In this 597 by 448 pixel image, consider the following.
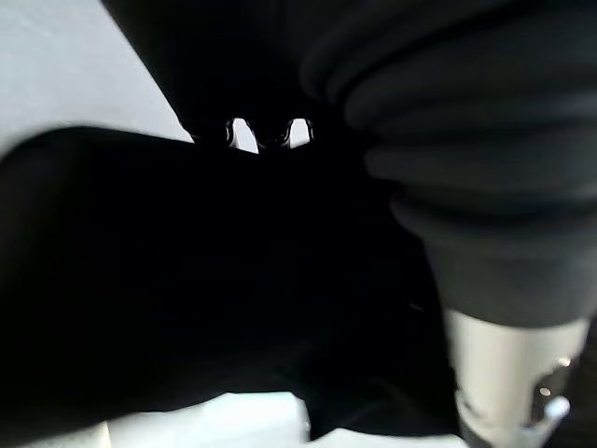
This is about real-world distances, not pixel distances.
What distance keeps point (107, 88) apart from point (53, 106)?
0.087 meters

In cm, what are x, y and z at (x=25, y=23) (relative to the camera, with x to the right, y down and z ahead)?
(-45.3, -35.3, 45.9)

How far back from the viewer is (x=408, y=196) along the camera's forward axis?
7.0 centimetres

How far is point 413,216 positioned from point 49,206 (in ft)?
0.446

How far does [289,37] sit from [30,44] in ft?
2.139

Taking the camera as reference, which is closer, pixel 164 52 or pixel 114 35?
pixel 164 52

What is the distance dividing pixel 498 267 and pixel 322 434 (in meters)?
0.088

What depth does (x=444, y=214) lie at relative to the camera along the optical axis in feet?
0.212

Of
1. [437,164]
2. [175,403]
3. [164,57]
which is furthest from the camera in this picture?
[175,403]

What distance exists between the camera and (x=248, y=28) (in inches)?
2.38

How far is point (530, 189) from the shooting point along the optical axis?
51 mm

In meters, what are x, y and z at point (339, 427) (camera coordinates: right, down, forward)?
(0.013, 0.070, 0.110)

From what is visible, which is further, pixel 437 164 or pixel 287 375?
pixel 287 375

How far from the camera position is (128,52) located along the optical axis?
0.514 m

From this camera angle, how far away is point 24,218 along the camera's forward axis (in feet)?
0.364

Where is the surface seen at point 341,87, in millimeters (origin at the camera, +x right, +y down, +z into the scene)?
(9, -36, 69)

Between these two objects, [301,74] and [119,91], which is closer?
[301,74]

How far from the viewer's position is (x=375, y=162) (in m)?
0.072

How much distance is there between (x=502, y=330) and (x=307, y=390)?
6.9 centimetres

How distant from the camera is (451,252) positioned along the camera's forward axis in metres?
0.067

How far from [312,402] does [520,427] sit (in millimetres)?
70

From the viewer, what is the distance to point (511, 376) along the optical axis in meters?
0.080

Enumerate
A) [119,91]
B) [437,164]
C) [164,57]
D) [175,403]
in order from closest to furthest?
1. [437,164]
2. [164,57]
3. [175,403]
4. [119,91]
